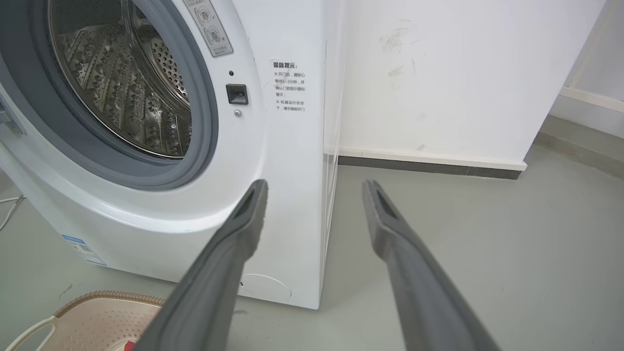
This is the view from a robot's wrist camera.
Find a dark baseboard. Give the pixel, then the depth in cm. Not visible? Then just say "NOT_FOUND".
429,165, 90.5 cm
